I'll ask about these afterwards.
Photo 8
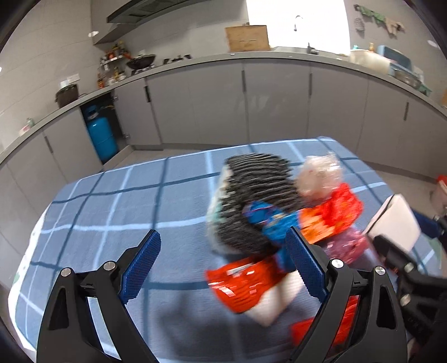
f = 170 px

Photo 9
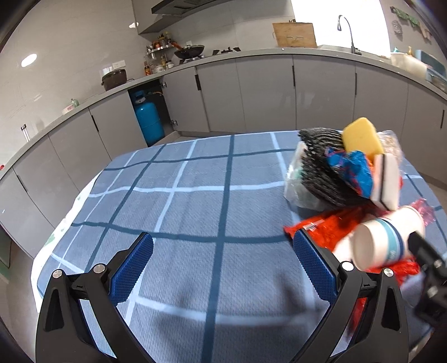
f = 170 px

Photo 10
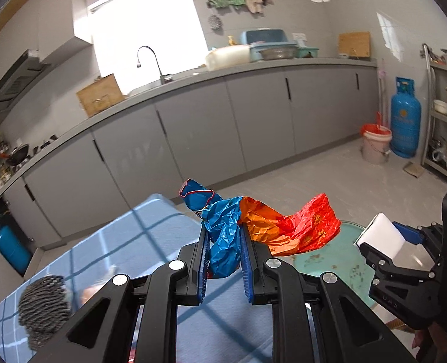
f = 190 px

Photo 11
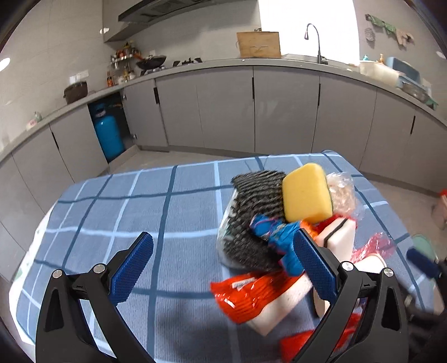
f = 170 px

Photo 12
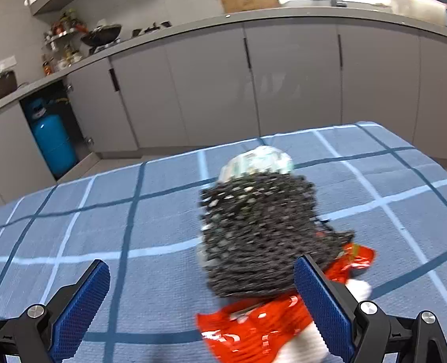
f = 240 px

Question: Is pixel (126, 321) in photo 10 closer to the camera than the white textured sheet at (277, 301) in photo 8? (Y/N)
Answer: Y

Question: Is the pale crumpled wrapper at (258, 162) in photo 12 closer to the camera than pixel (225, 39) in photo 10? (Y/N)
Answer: Y

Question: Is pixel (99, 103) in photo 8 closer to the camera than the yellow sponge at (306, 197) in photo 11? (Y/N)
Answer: N

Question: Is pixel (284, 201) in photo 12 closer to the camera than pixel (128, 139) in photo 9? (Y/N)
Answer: Y

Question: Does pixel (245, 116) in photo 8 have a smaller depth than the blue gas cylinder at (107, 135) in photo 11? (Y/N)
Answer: Y

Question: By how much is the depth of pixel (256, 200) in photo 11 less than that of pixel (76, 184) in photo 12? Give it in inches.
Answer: 8.8

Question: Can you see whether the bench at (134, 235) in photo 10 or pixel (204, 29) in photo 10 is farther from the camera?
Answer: pixel (204, 29) in photo 10

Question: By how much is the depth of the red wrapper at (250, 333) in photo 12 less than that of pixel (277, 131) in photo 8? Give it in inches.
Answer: 38.9

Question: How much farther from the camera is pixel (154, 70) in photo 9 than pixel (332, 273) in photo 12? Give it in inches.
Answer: 56.5

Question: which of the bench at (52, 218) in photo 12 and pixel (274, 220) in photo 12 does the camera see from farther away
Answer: bench at (52, 218) in photo 12

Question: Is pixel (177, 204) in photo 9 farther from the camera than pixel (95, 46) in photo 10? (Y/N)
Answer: N

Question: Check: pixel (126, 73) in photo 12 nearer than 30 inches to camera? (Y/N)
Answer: N

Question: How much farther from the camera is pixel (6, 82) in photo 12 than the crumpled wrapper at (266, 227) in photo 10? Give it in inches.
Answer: 33.8

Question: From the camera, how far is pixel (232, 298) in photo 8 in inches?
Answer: 5.9

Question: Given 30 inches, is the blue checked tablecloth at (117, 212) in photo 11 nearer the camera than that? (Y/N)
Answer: Y

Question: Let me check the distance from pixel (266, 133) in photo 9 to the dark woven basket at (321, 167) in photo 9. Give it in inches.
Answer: 10.6

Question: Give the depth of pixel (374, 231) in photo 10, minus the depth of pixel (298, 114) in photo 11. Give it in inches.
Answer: -32.3

